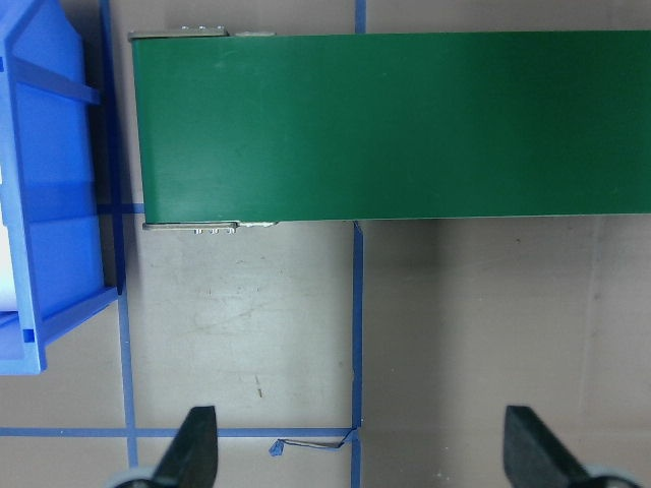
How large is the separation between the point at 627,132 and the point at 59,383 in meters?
0.592

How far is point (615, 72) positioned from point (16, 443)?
0.683 m

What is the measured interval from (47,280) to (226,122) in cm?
18.9

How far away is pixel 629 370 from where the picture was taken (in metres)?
0.495

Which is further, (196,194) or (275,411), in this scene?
(275,411)

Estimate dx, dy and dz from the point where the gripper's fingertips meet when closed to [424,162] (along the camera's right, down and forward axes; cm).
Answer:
(6.8, -12.8, 23.5)

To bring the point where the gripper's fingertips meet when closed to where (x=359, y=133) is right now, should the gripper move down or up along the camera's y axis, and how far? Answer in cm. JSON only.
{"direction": "up", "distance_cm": 15.1}

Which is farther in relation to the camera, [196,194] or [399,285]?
[399,285]

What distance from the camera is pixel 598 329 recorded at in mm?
488

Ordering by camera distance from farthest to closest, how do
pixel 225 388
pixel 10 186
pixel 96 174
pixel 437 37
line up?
pixel 225 388 → pixel 96 174 → pixel 437 37 → pixel 10 186

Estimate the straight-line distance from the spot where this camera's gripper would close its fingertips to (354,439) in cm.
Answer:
37.5

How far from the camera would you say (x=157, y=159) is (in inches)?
15.43

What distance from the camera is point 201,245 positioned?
47.3 centimetres

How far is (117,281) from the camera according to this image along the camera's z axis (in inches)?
18.81

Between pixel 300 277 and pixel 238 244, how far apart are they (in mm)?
70

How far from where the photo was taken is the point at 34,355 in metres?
0.340

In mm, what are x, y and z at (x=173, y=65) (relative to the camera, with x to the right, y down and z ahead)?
(-125, -146, 381)

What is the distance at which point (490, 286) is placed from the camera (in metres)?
0.481

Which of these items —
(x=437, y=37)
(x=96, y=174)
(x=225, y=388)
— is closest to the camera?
(x=437, y=37)

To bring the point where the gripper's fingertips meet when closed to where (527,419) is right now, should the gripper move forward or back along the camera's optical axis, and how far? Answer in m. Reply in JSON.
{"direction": "back", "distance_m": 0.027}

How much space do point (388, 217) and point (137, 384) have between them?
1.041 feet

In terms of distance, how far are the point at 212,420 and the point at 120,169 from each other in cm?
38.5

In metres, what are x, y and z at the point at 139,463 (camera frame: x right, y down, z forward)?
(-0.203, 0.234, 0.507)

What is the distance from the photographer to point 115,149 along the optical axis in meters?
0.459

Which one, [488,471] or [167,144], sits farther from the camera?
[488,471]

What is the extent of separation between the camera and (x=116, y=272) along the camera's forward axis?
0.477 m

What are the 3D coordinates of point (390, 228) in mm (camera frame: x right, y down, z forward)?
(62, -18, 472)
